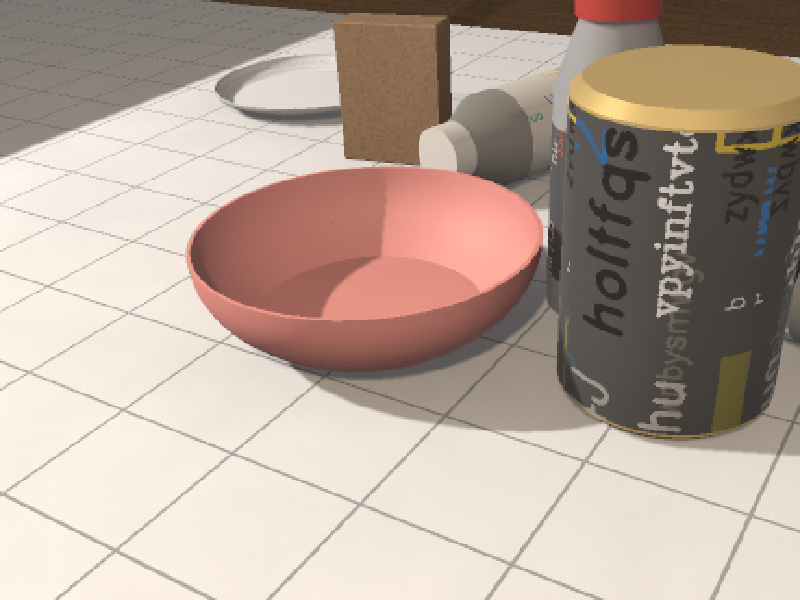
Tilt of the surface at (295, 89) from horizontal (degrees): 0
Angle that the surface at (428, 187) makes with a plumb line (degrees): 12
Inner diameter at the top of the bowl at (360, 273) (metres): 0.13
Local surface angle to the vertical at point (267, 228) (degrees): 29
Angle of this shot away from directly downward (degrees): 61
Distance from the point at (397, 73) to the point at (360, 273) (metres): 0.15
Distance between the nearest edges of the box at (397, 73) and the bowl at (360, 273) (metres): 0.10
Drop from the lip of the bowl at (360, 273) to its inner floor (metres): 0.03
